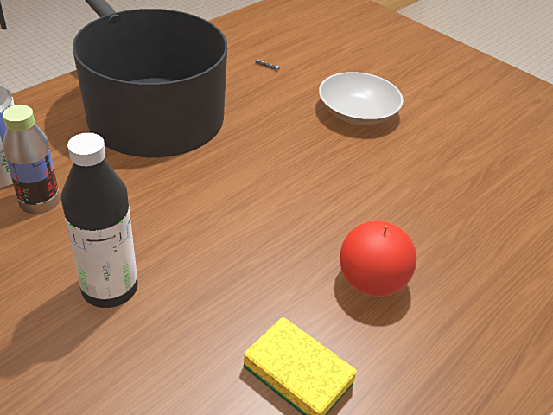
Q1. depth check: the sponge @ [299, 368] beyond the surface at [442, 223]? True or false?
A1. False.

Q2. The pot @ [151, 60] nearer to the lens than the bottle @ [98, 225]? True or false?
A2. False.

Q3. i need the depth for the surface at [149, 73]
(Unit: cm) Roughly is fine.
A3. Roughly 96 cm.

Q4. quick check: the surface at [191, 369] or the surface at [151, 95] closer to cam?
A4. The surface at [191, 369].

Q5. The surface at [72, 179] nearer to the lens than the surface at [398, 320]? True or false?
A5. True.

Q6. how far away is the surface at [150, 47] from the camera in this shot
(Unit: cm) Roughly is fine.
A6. Roughly 93 cm.

